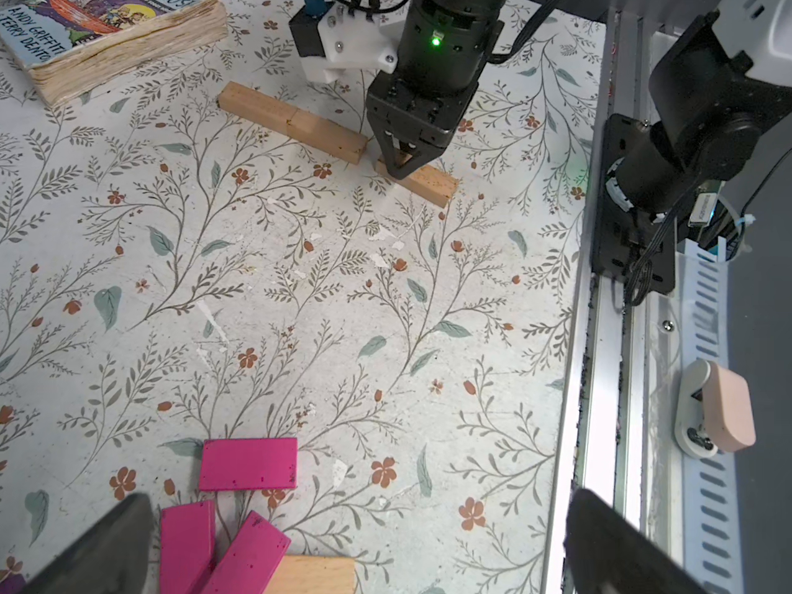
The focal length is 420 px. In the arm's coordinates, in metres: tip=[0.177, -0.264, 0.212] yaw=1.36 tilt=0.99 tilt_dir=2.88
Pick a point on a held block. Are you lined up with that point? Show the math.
Held block: pixel (432, 188)
Where the gripper would land if it went straight down: (333, 523)
Gap right in the picture ≈ 0.085 m
Gap up in the picture ≈ 0.248 m
Picture right, in the arm's axes = (cos(yaw), sin(yaw)) = (cos(1.36), sin(1.36)) = (0.209, 0.978)
Picture up, in the arm's axes = (-sin(yaw), cos(yaw)) = (-0.978, 0.209)
Move = gap right × picture right + gap up × picture up = 0.085 × (0.209, 0.978) + 0.248 × (-0.978, 0.209) = (-0.225, 0.135) m
Goal = tip + move = (0.177, -0.264) + (-0.225, 0.135) = (-0.048, -0.129) m
Distance to move = √((-0.225)² + 0.135²) = 0.262 m
Lined up (within 0.02 m)? 0.262 ≥ 0.02, so no
